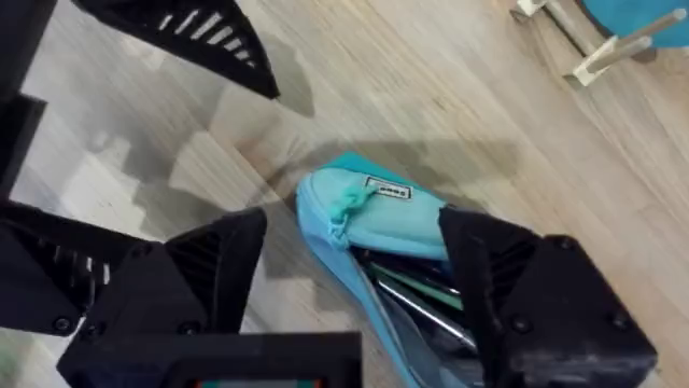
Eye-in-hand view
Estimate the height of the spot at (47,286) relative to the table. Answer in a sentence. Relative to the table, the height of the spot at (47,286) is 15.8cm.
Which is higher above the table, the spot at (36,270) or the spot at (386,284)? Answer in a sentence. Of the spot at (36,270) and the spot at (386,284), the spot at (36,270) is higher.
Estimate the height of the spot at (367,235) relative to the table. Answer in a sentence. Relative to the table, the height of the spot at (367,235) is 9.7cm.
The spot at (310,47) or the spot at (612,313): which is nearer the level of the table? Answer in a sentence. The one that's lower is the spot at (310,47).
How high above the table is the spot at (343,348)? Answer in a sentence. Measured up from the table, the spot at (343,348) is at 24.4cm.
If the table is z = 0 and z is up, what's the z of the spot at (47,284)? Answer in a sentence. Relative to the table, the height of the spot at (47,284) is 15.9cm.
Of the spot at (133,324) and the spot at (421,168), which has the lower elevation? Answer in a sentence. The one that's lower is the spot at (421,168).
